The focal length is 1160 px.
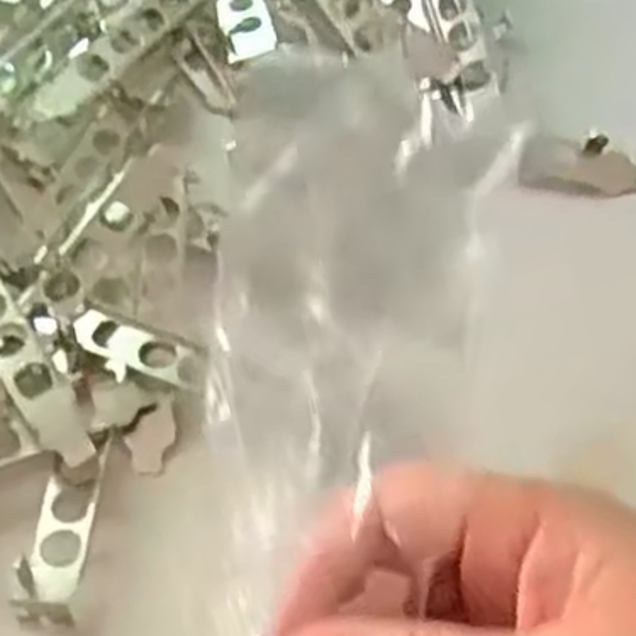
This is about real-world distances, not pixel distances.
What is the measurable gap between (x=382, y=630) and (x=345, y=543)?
0.03 m

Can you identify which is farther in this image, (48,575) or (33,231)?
(33,231)

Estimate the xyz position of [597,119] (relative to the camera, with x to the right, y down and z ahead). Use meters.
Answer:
(0.116, -0.082, 0.483)

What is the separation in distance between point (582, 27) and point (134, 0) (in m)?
0.19

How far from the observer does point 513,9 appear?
514 mm

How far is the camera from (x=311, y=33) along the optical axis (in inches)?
19.10

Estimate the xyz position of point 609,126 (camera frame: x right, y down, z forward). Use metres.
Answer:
(0.120, -0.079, 0.480)

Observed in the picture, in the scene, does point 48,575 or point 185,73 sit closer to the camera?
point 48,575

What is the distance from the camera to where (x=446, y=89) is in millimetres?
475

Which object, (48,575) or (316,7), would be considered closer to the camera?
(48,575)

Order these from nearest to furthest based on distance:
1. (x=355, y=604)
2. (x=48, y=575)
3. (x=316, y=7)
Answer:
(x=355, y=604) < (x=48, y=575) < (x=316, y=7)

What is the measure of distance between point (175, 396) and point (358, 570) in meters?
0.14

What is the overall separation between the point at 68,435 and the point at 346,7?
22.1 cm

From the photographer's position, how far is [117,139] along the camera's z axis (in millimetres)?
457

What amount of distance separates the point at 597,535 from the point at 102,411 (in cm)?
20.0

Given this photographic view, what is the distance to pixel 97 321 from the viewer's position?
41.4cm

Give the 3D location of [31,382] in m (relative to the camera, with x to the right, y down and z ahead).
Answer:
(-0.099, 0.022, 0.396)

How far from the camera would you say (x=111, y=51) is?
481 millimetres

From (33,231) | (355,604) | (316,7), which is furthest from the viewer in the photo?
(316,7)

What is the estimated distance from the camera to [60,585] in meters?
0.37

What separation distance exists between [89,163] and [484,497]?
242 millimetres

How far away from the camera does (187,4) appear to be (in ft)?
1.63

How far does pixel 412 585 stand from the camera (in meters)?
0.28
